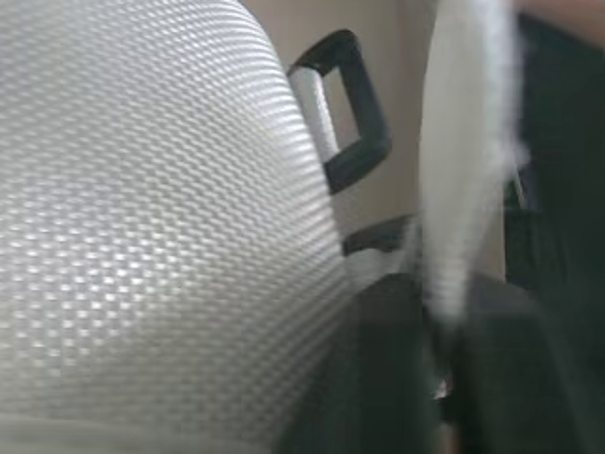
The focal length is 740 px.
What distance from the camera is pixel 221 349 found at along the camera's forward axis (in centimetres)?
8.1

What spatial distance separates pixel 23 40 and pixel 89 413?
0.045 metres

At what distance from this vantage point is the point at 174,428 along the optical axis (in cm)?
7.6

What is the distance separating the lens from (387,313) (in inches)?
3.23

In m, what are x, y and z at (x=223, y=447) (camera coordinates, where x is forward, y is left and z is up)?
(0.077, 0.008, -0.023)

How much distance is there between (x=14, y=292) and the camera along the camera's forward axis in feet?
0.246

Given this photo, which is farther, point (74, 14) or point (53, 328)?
point (74, 14)

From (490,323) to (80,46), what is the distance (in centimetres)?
5.9

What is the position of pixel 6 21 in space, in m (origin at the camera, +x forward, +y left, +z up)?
(0.091, 0.034, 0.024)

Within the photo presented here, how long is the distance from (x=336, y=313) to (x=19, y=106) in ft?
0.142

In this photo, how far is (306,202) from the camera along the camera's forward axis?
0.098 m

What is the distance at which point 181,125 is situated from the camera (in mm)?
95

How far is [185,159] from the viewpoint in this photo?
3.63 inches

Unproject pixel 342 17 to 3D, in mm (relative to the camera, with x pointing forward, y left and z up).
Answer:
(226, -12, 62)

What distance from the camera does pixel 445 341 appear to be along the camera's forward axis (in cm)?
8.0

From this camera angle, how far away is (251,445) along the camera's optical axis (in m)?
0.078

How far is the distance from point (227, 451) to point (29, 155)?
38mm
